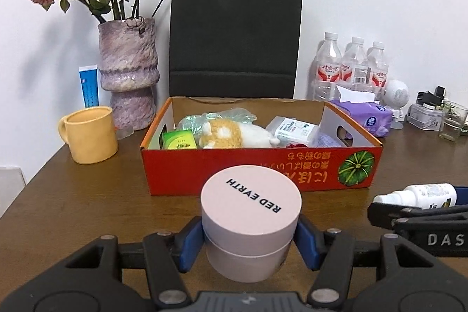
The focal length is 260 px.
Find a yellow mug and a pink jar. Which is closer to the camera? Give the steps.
Yellow mug: pixel (90, 135), depth ≈ 37.6 cm
Pink jar: pixel (250, 219), depth ≈ 12.2 cm
Depths: 12.2 < 37.6
Closer: pink jar
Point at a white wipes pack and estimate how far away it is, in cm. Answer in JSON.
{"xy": [292, 130], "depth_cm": 43.8}
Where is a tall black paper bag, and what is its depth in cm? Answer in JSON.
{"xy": [236, 37], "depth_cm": 46.5}
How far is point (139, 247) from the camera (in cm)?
9.5
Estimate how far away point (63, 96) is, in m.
0.566
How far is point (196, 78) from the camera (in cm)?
48.9
